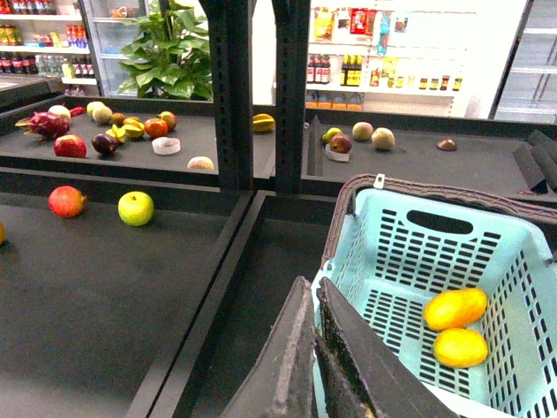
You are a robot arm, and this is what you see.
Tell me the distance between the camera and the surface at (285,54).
75.0 cm
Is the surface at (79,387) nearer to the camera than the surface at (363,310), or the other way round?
The surface at (79,387)
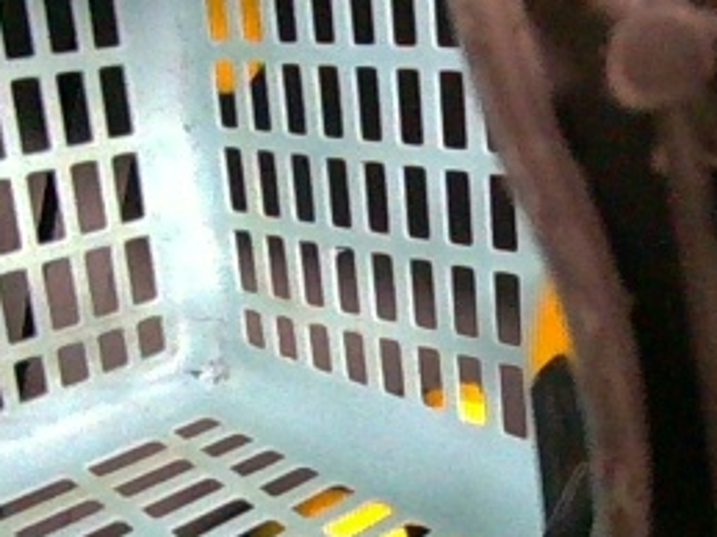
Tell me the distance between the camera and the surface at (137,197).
36.2 cm
